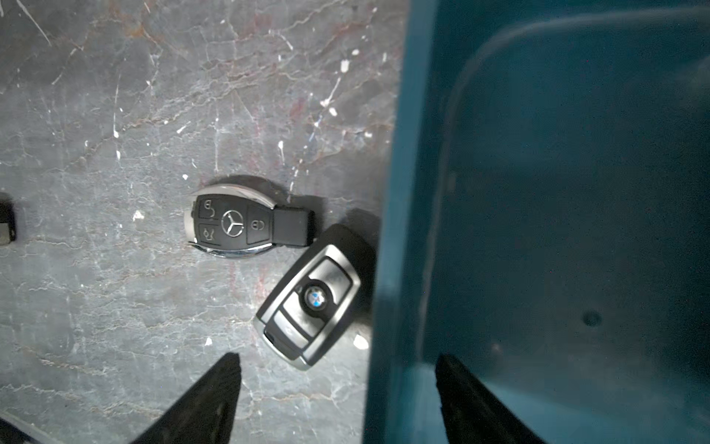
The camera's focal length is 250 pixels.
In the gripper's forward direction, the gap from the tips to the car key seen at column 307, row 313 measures 2.3 cm.
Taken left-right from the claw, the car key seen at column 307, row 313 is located 1.7 cm left.
